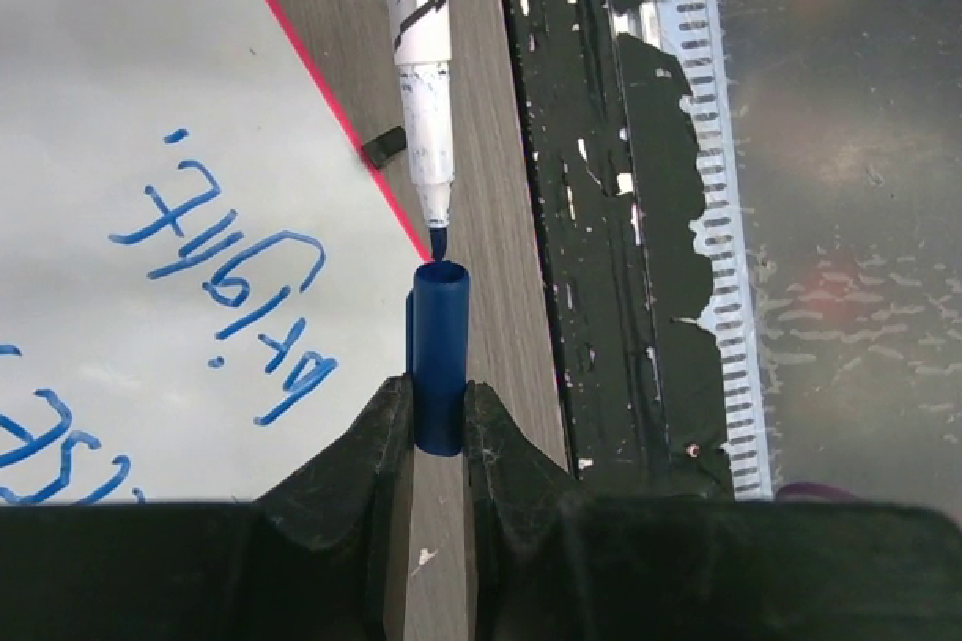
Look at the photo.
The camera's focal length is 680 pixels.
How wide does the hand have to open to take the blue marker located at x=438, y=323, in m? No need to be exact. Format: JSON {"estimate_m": 0.01}
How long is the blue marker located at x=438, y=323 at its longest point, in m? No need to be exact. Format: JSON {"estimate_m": 0.04}
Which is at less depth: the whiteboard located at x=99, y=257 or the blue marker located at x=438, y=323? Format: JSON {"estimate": "blue marker"}
